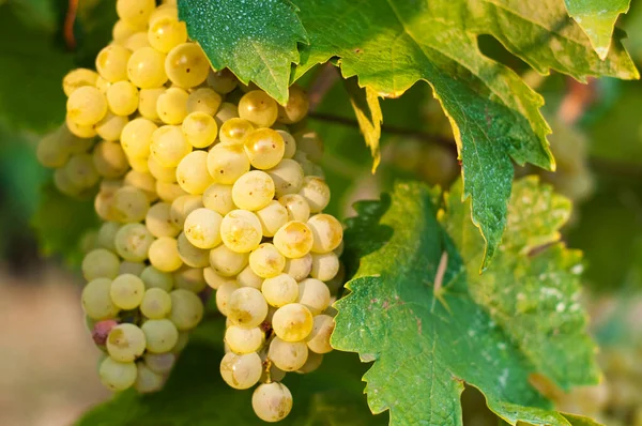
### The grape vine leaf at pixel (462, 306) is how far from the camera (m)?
0.424 meters

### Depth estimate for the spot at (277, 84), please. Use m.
0.350 meters

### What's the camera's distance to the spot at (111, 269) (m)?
0.390 meters

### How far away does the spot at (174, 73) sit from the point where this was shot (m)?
0.377 meters

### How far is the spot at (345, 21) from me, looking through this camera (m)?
0.379 meters

